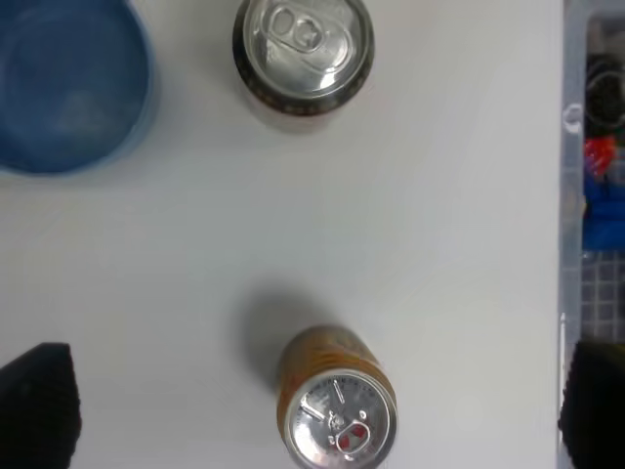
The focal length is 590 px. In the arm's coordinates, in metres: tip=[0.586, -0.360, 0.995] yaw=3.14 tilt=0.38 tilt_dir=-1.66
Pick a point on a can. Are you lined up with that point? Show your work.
Can: at (337, 403)
Spot straight below the gripper: (302, 280)
Gap right in the picture ≈ 0.016 m
Gap up in the picture ≈ -0.056 m
Picture right, in the arm's axes = (cos(yaw), sin(yaw)) = (cos(3.14), sin(3.14)) = (-1.000, 0.002)
Picture up, in the arm's axes = (-sin(yaw), cos(yaw)) = (-0.002, -1.000)
Move = gap right · picture right + gap up · picture up = 0.016 · (-1.000, 0.002) + (-0.056) · (-0.002, -1.000) = (-0.016, 0.056) m
Goal = tip + move = (0.586, -0.360) + (-0.016, 0.056) = (0.570, -0.304) m
Length of the move = √((-0.016)² + 0.056²) = 0.058 m
Lined up (within 0.02 m)? 0.058 ≥ 0.02, so no
